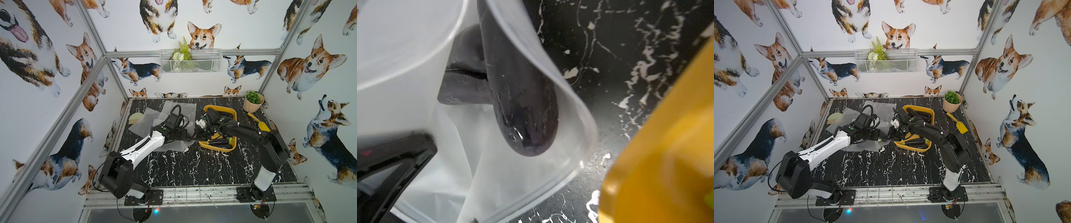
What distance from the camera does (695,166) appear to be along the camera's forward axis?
0.134 m

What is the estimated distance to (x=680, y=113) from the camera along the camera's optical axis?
7.8cm

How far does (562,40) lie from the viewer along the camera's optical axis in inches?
6.59

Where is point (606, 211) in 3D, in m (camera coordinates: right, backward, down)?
(0.035, -0.095, 0.048)

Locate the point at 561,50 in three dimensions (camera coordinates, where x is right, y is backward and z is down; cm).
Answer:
(2.1, -17.0, -4.9)

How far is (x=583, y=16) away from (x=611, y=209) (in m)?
0.129

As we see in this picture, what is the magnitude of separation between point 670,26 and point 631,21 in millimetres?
22

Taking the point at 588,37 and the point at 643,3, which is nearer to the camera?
the point at 643,3

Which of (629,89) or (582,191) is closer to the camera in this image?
(629,89)

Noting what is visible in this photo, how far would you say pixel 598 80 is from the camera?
15.9 cm

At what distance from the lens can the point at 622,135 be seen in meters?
0.157

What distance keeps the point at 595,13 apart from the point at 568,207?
0.175m

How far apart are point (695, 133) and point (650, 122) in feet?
0.233

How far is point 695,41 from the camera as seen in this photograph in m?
0.126

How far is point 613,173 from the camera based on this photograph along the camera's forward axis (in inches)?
3.64

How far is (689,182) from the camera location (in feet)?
0.448

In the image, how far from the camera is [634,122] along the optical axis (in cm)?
15.1

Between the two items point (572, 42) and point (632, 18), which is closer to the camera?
point (632, 18)

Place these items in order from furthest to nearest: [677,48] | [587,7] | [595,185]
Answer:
1. [595,185]
2. [587,7]
3. [677,48]

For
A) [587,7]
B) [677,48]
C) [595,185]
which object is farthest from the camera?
[595,185]

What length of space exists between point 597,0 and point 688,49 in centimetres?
6.5

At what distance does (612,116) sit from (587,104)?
0.072ft

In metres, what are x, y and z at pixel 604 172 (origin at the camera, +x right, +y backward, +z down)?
(0.060, -0.172, 0.052)
